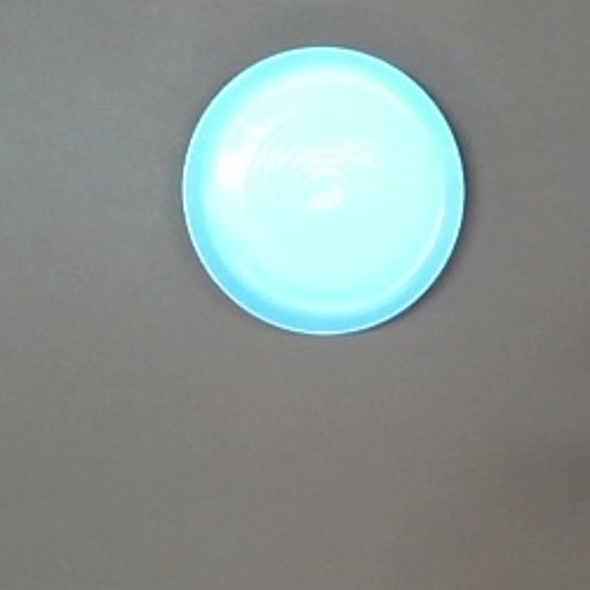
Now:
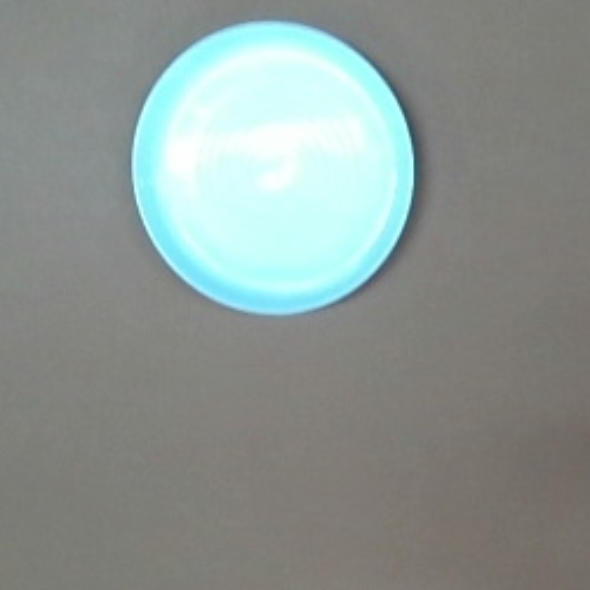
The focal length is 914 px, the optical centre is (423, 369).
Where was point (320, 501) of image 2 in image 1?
[348, 523]
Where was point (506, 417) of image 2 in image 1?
[539, 449]
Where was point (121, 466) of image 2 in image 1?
[149, 477]
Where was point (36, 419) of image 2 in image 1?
[68, 426]
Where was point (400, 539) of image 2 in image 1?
[426, 565]
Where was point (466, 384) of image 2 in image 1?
[501, 414]
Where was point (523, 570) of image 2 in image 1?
out of view
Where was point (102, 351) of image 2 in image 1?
[139, 361]
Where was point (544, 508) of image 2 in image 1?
[571, 542]
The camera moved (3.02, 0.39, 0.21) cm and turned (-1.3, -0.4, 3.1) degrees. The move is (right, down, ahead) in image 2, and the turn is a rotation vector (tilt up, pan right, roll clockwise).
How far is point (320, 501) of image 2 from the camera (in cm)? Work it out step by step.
In image 1: (348, 523)
Lens distortion: small
Corrected for the turn = (348, 523) rotated by (1.3, 0.4, -3.1) degrees = (363, 505)
Parallax in x = 363 - 320 = 43 px
Pixels from centre = 363 - 423 = -60 px
Depth = (focal length × move right - pixels from centre × move ahead) / parallax = (914 × 3.02 - (-60) × 0.21) / 43 = (2760.28 - (-12.6)) / 43 = 2772.88 / 43 = 64.5 cm
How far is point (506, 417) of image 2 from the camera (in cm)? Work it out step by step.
In image 1: (539, 449)
Lens distortion: small
Corrected for the turn = (539, 449) rotated by (1.3, 0.4, -3.1) degrees = (549, 422)
Parallax in x = 549 - 506 = 43 px
Pixels from centre = 549 - 423 = 126 px
Depth = (focal length × move right - pixels from centre × move ahead) / parallax = (914 × 3.02 - 126 × 0.21) / 43 = (2760.28 - 26.46) / 43 = 2733.82 / 43 = 63.6 cm
